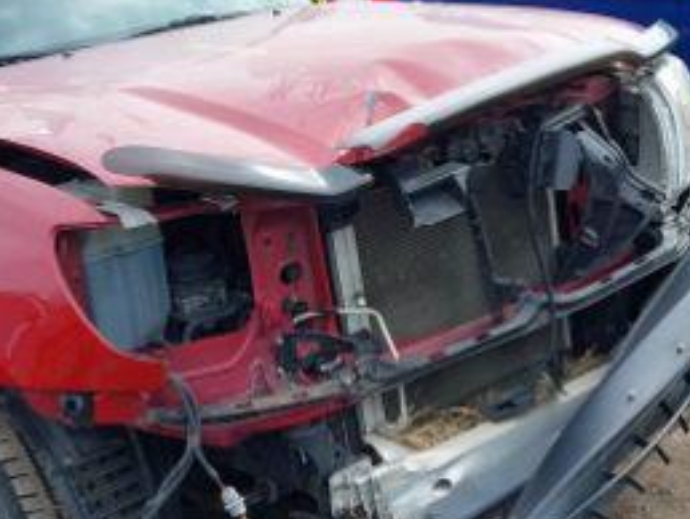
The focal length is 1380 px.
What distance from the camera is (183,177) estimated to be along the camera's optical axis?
2.53 metres

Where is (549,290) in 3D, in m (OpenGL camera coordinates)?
(0.44, -0.07, -3.03)

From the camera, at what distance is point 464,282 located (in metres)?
3.00

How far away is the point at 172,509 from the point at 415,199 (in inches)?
31.7

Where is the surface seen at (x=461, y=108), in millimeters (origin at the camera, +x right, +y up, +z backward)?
(227, 294, -2742)

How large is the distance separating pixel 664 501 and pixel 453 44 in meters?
1.52

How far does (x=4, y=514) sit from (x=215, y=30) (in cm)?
156

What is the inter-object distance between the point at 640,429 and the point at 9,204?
1.34 meters

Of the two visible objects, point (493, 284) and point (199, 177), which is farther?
point (493, 284)

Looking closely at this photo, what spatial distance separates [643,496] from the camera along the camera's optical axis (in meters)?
3.95

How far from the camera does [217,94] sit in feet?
9.83

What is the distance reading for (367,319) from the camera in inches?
108

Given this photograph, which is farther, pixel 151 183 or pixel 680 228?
pixel 680 228

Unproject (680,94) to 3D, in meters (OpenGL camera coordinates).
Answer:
(0.82, 0.40, -3.44)

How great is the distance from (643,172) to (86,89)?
4.39ft

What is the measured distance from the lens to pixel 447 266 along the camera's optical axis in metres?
2.97

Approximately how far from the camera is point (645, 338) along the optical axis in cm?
294

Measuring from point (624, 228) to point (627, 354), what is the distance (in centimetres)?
44

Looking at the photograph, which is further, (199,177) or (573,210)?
(573,210)

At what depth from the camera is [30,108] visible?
3.03 meters

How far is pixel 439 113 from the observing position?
272 centimetres
